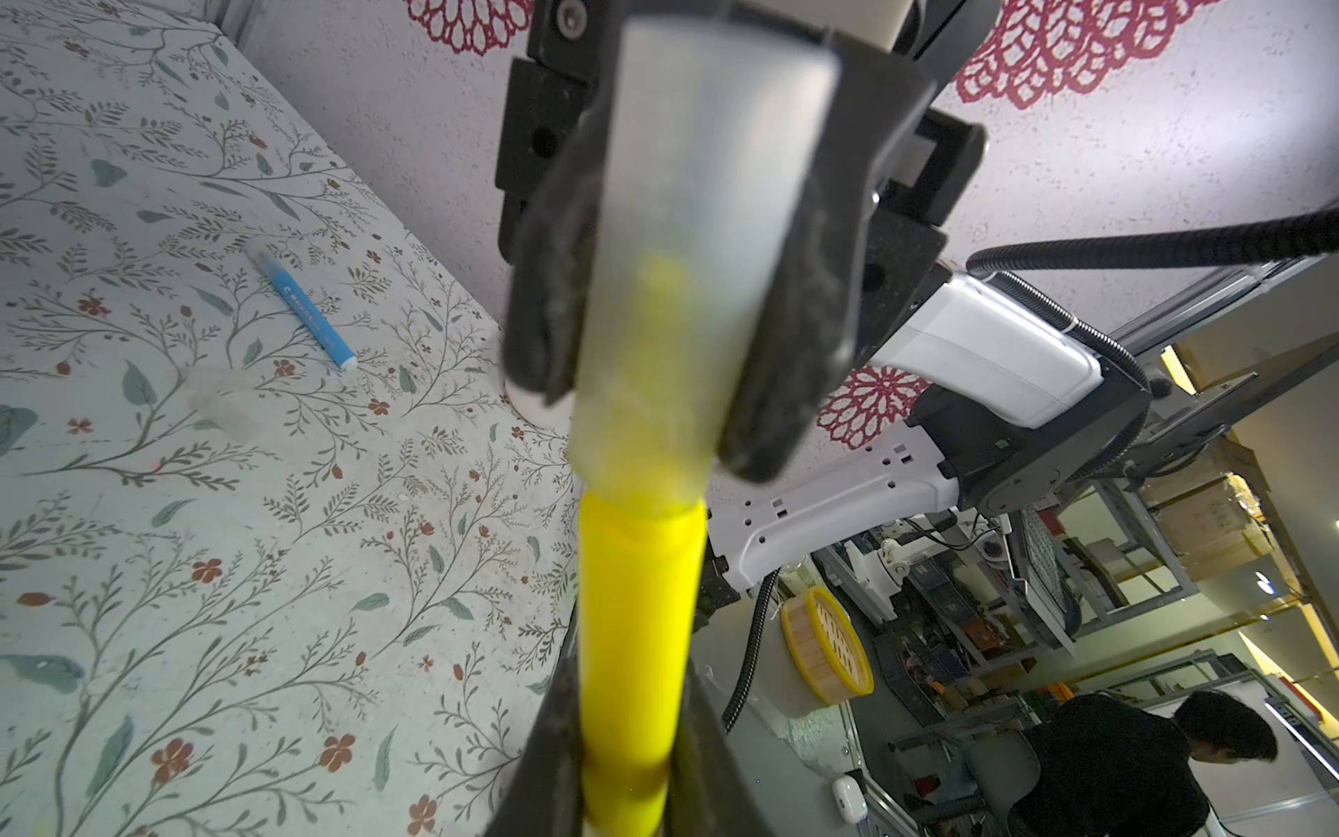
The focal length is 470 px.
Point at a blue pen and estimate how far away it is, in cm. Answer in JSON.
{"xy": [258, 254], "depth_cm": 39.9}
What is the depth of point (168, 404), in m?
0.294
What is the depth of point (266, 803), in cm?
23.2
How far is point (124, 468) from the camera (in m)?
0.261
